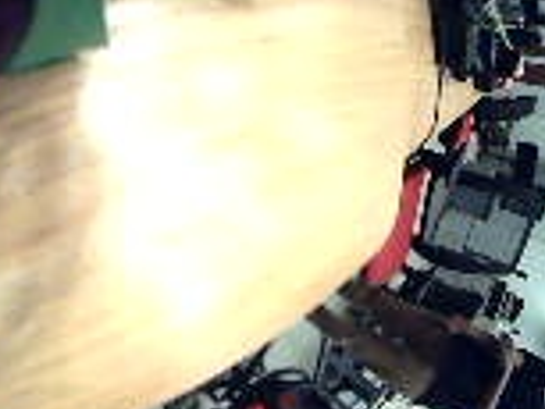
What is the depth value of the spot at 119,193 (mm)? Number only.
76
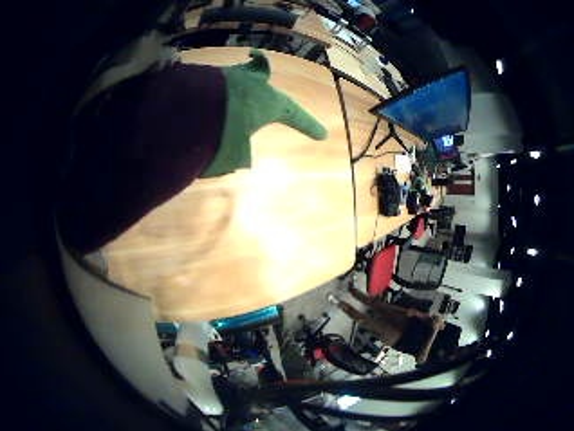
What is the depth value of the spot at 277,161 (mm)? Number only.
294
